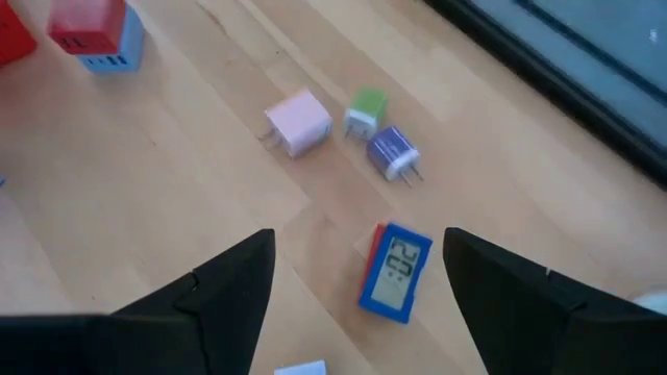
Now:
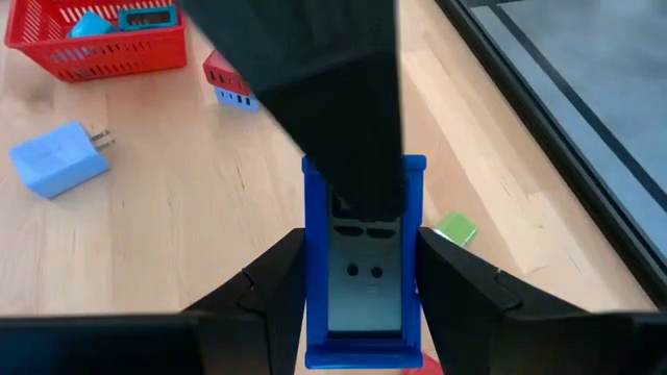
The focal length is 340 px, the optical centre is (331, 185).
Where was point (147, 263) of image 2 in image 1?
[89, 250]
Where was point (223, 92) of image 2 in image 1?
[90, 59]
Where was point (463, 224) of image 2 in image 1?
[376, 96]
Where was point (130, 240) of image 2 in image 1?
[62, 237]
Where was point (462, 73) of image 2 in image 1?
out of view
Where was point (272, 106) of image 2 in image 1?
moved
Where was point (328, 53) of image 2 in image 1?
moved
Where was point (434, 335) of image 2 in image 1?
on the gripper
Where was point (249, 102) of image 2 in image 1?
[124, 60]
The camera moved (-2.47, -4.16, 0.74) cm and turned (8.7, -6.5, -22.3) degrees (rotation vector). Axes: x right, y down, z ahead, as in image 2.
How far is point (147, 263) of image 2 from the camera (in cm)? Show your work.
In image 1: (89, 250)
Lens distortion: small
Without the rotation = (89, 250) rotated by (-8.7, 6.5, 22.3) degrees = (123, 211)
Parallax in y = 211 - 263 = -52 px
Pixels from centre = 211 - 185 = 26 px
Depth = (focal length * move down - pixels from centre * move ahead) / parallax = (340 * (-4.16) - 26 * 0.74) / (-52) = (-1414.4 - 19.24) / (-52) = -1433.64 / (-52) = 27.6 cm
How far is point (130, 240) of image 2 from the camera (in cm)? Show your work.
In image 1: (62, 237)
Lens distortion: small
Without the rotation = (62, 237) rotated by (-8.7, 6.5, 22.3) degrees = (108, 190)
Parallax in y = 190 - 240 = -50 px
Pixels from centre = 190 - 185 = 5 px
Depth = (focal length * move down - pixels from centre * move ahead) / parallax = (340 * (-4.16) - 5 * 0.74) / (-50) = (-1414.4 - 3.7) / (-50) = -1418.1 / (-50) = 28.4 cm
